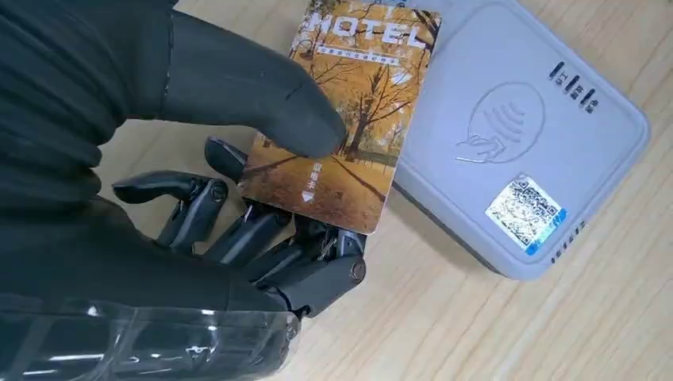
depth of pixel column 657, row 80
[mm] Leave out the unit.

137

So how far away from us is pixel column 653, row 55 in this picture, in mm? Leave out the unit.

137

What is the direct line distance between pixel column 657, row 80 and pixel column 277, row 35, in mm? Leave out the unit.

157

